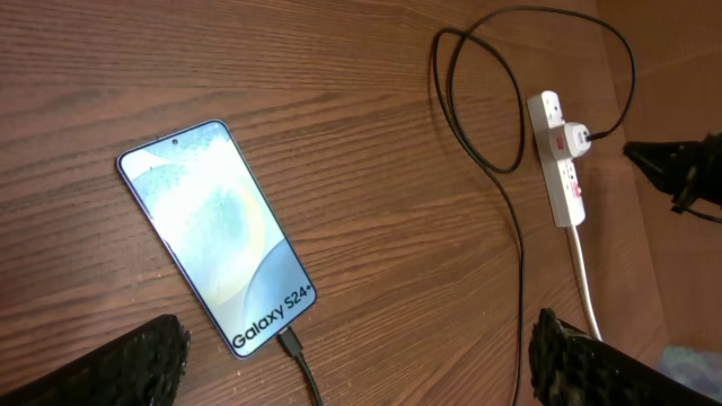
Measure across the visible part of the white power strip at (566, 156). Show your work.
True span ≈ 20.3 cm
Edge pixels: (551, 91), (581, 221)
Span in the image = sqrt((581 - 551)^2 + (221 - 91)^2) = 133 px
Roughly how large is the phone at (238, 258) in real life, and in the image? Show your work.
True span ≈ 15.7 cm
Edge pixels: (165, 137), (281, 329)
Span in the image = sqrt((281 - 165)^2 + (329 - 137)^2) = 224 px
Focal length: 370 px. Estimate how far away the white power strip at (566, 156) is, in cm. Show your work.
Distance = focal length * true span / span in the image = 370 * 20.3 / 133 = 56.5 cm
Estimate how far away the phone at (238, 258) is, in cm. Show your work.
Distance = focal length * true span / span in the image = 370 * 15.7 / 224 = 25.9 cm
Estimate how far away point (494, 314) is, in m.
0.441
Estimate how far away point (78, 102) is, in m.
0.223
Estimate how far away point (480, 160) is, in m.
0.462
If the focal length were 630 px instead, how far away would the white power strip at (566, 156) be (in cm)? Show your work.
Distance = focal length * true span / span in the image = 630 * 20.3 / 133 = 96.2 cm
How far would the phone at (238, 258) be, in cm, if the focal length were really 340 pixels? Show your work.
Distance = focal length * true span / span in the image = 340 * 15.7 / 224 = 23.8 cm
